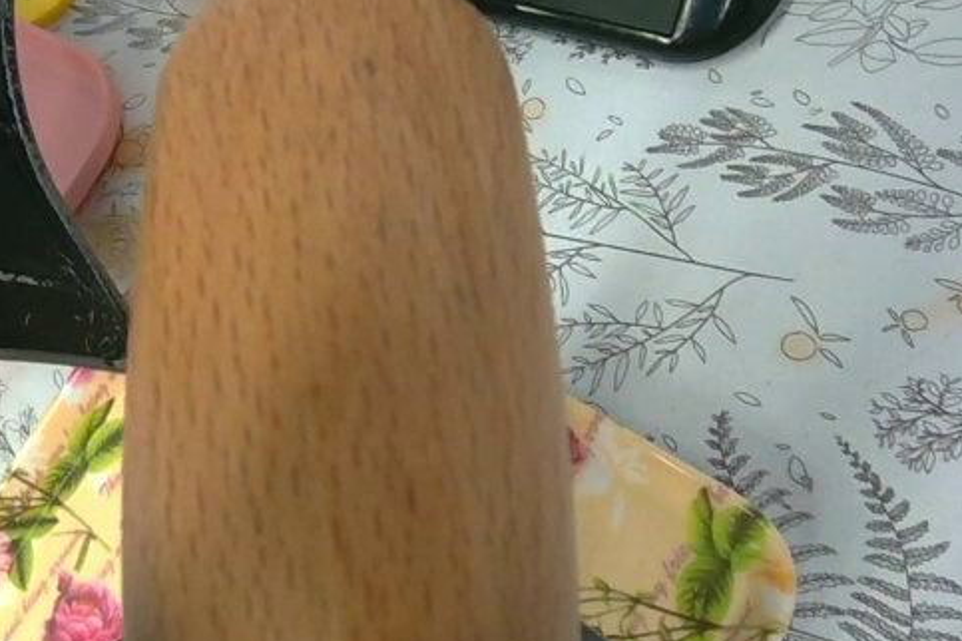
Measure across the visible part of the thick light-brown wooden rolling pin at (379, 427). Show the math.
True size ≈ 3.0 cm
Opposite edges: (128, 427), (564, 427)
Size in the image = 564 - 128 = 436 px
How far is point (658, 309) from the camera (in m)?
0.239
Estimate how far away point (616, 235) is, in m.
0.248
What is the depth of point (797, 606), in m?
0.212
